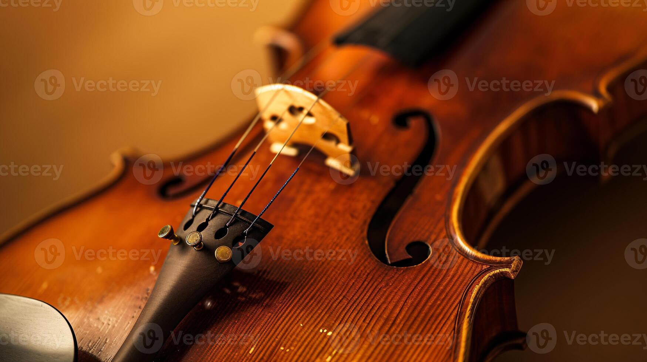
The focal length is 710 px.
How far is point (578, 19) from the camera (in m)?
0.292
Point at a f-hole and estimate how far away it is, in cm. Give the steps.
Location: (401, 197)
Edges: (388, 264), (420, 109)
Span in the image = √((420 − 388)² + (264 − 109)²) = 158 px
Actual span ≈ 5.4 cm
Depth = focal length × actual span ÷ span in the image = 710 × 5.4 ÷ 158 = 24.3 cm
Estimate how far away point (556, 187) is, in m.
0.300
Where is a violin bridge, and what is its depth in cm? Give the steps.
Location: (310, 128)
Edges: (255, 90), (356, 165)
Span in the image = √((356 − 255)² + (165 − 90)²) = 126 px
Actual span ≈ 4.5 cm
Depth = focal length × actual span ÷ span in the image = 710 × 4.5 ÷ 126 = 25.4 cm
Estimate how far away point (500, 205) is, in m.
0.280
